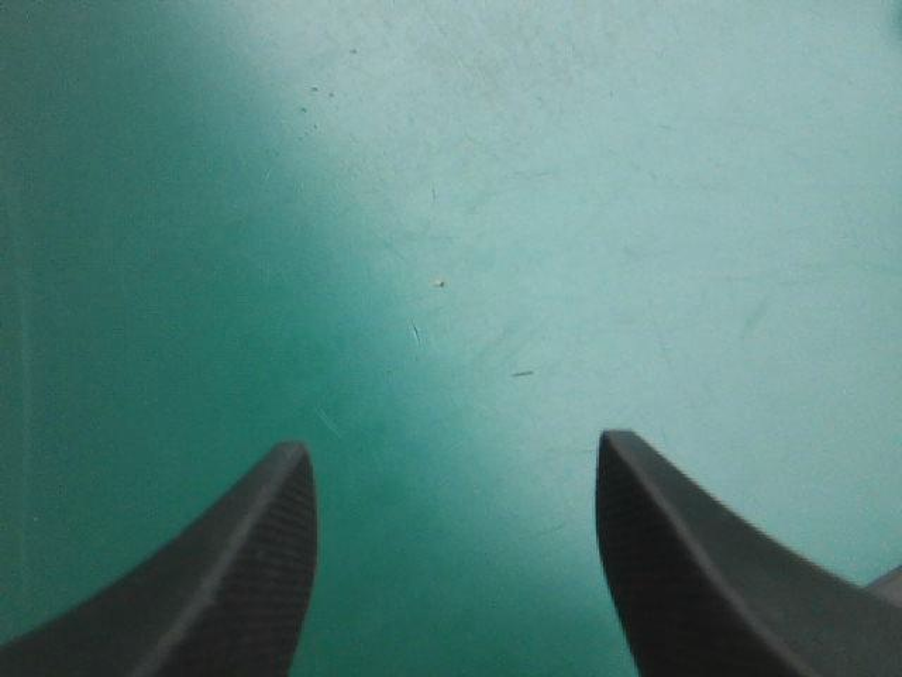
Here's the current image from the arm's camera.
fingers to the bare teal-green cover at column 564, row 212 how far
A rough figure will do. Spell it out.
Two hundred twenty-three millimetres
